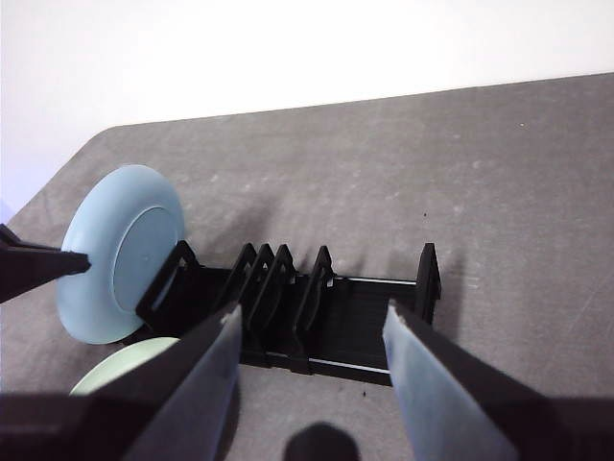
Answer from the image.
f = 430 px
**Find the distance between the point at <440, 105> and the camera.
a: 8.8 inches
b: 15.7 inches
c: 49.4 inches
d: 27.8 inches**
d

**Find the distance between the point at <348, 437> and the camera.
a: 15.5 inches
b: 21.8 inches
c: 30.6 inches**
a

**Find the distance between the point at <195, 157> and the camera.
a: 32.1 inches
b: 16.6 inches**
a

**Find the distance between the point at <271, 56> and the camera.
a: 30.9 inches
b: 7.6 inches
c: 15.4 inches**
a

**Find the distance between the point at <474, 341> and the camera.
a: 48.0 inches
b: 33.6 inches
c: 16.5 inches
d: 23.6 inches**
c

**Find the distance between the point at <97, 362> and the camera.
a: 38.1 inches
b: 21.3 inches
c: 6.7 inches
d: 11.9 inches**
b

